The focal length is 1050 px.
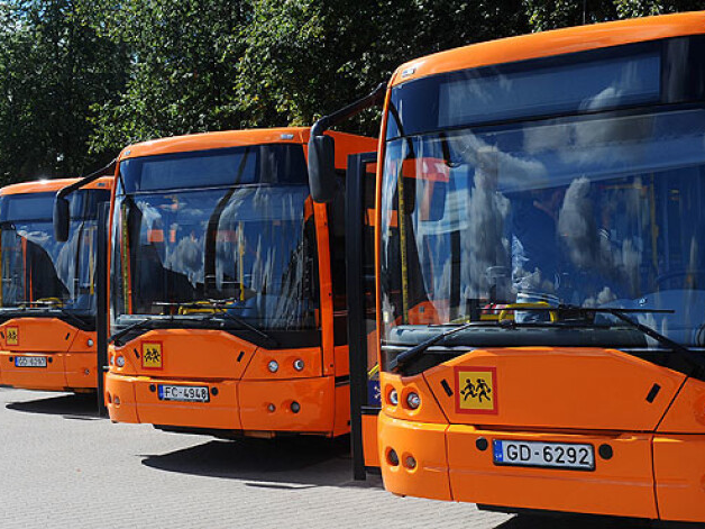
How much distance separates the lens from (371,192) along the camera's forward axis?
25.6 ft

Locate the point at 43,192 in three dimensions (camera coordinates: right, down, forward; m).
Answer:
(-3.91, -0.91, 13.21)

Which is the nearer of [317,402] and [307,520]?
[307,520]

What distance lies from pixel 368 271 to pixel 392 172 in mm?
1888

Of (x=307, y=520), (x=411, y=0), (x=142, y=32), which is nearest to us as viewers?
(x=307, y=520)

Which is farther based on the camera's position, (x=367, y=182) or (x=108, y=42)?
(x=108, y=42)

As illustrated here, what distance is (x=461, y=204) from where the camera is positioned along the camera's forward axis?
19.2 feet

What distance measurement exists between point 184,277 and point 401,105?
362 centimetres

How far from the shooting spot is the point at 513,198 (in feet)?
18.7

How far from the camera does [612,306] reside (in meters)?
5.36

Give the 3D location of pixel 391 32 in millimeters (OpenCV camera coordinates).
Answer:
(647, -3884, 17488)

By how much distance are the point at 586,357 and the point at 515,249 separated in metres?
0.71

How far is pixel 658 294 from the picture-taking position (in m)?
5.25

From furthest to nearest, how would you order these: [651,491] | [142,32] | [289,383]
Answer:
[142,32] > [289,383] > [651,491]

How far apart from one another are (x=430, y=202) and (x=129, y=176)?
4410mm

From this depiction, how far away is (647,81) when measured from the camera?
214 inches

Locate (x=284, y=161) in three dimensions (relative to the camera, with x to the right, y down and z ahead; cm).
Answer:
(-58, -88, 893)

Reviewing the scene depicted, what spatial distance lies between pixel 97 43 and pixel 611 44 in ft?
103

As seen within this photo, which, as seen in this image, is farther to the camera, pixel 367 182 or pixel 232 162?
pixel 232 162

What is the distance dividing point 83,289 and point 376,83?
7049 millimetres

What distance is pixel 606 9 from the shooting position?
1464 centimetres

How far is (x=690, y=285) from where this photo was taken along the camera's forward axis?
5189 millimetres

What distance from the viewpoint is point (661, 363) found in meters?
5.18
